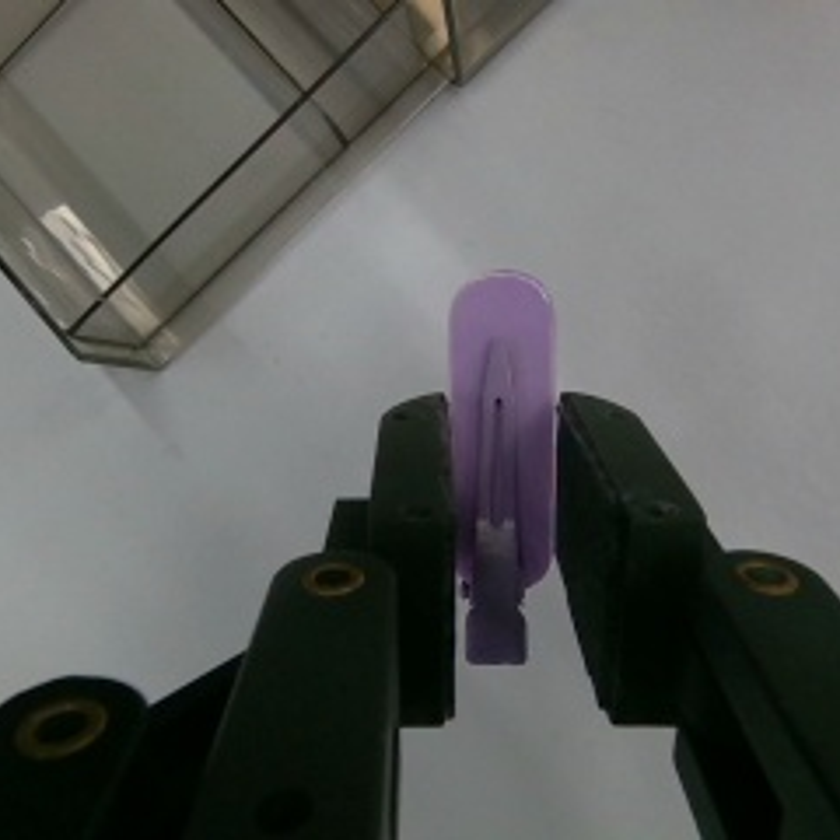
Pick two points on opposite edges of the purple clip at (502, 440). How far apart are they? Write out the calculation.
Actual size ≈ 4.5 cm
Opposite edges: (502, 274), (502, 663)
Size in the image = 663 - 274 = 389 px
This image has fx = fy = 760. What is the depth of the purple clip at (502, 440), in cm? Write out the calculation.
Depth = focal length * actual size / size in the image = 760 * 4.5 / 389 = 8.8 cm
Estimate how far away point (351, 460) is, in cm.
16.5
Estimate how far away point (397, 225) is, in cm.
16.5
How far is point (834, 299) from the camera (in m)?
0.155
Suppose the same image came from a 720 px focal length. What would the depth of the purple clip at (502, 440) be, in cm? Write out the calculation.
Depth = focal length * actual size / size in the image = 720 * 4.5 / 389 = 8.3 cm
